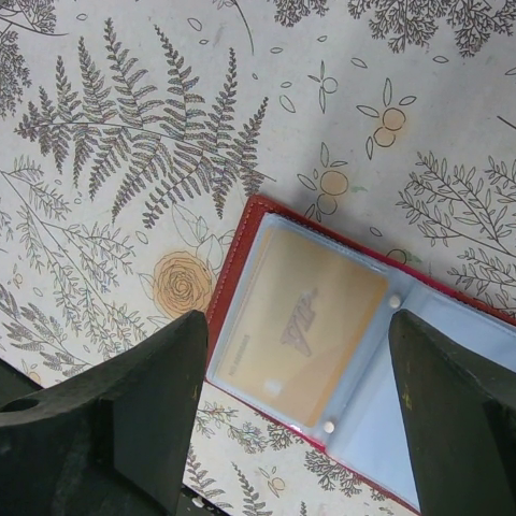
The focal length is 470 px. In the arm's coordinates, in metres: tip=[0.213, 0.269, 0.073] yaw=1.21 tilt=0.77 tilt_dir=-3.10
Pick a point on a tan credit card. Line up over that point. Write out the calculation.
Tan credit card: pixel (313, 298)
Going straight down, the gripper lands at: (347, 282)
Error right in the picture ≈ -0.015 m
Error up in the picture ≈ -0.008 m
Picture right, in the arm's axes = (cos(yaw), sin(yaw)) = (cos(1.21), sin(1.21)) = (0.353, 0.936)
Picture up, in the arm's axes = (-sin(yaw), cos(yaw)) = (-0.936, 0.353)
Move = error right × picture right + error up × picture up = -0.015 × (0.353, 0.936) + (-0.008) × (-0.936, 0.353) = (0.002, -0.017) m
New position = tip + move = (0.213, 0.269) + (0.002, -0.017) = (0.215, 0.252) m
Distance to move = √(0.002² + (-0.017)²) = 0.017 m
Already lined up (within 0.02 m)? 0.017 < 0.02, so yes
